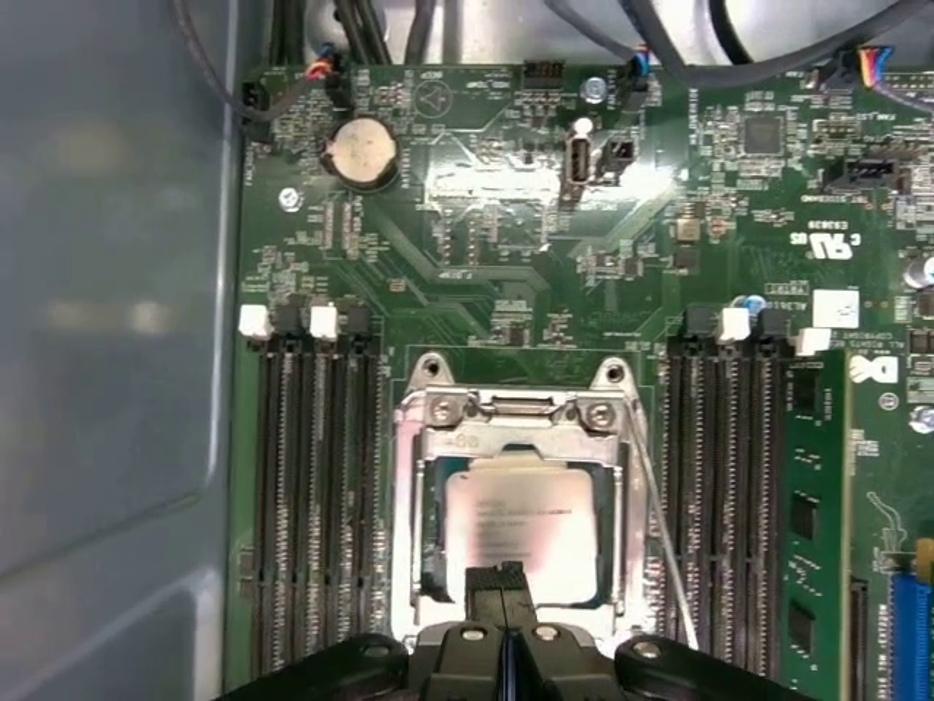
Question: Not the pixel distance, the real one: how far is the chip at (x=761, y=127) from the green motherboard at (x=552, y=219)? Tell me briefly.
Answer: About 70 mm.

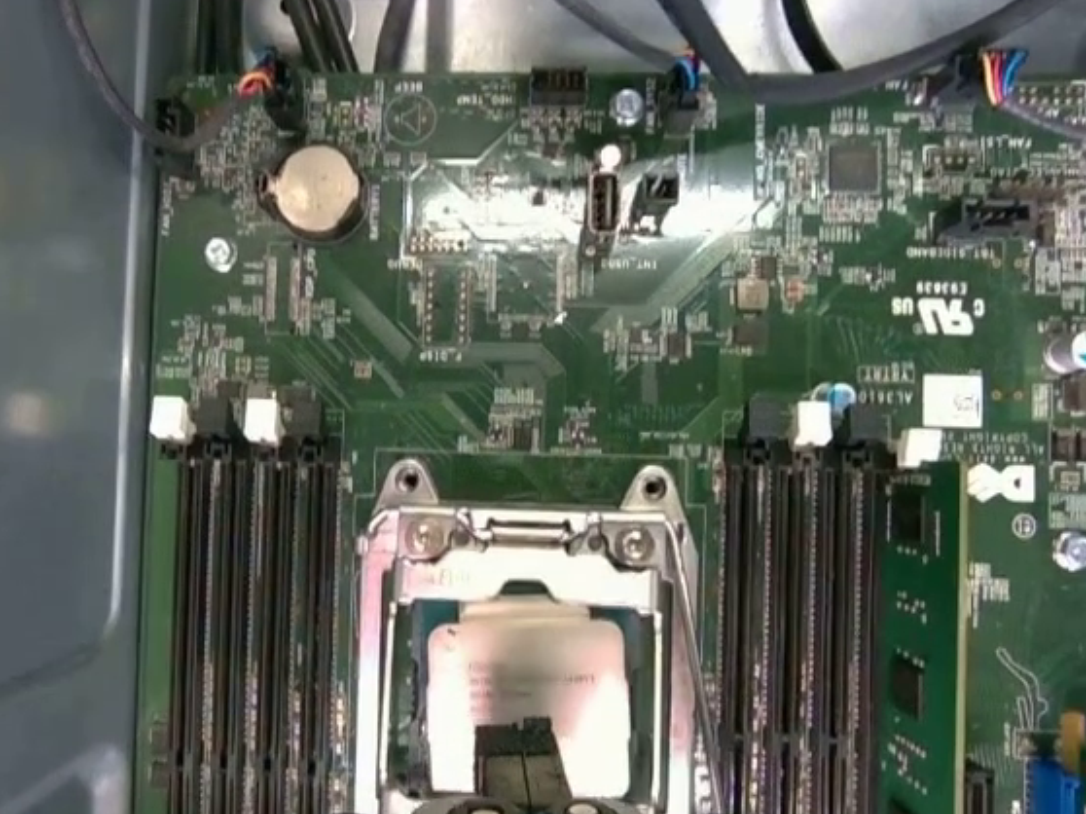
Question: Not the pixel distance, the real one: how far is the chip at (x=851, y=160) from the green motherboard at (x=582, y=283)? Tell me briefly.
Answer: About 67 mm.

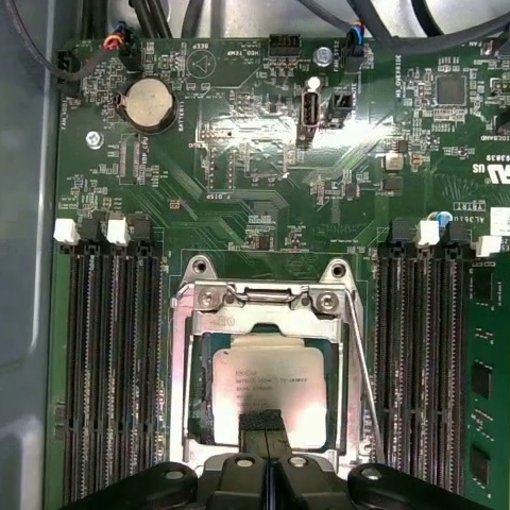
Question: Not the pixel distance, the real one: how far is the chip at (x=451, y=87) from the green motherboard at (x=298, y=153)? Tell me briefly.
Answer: About 67 mm.

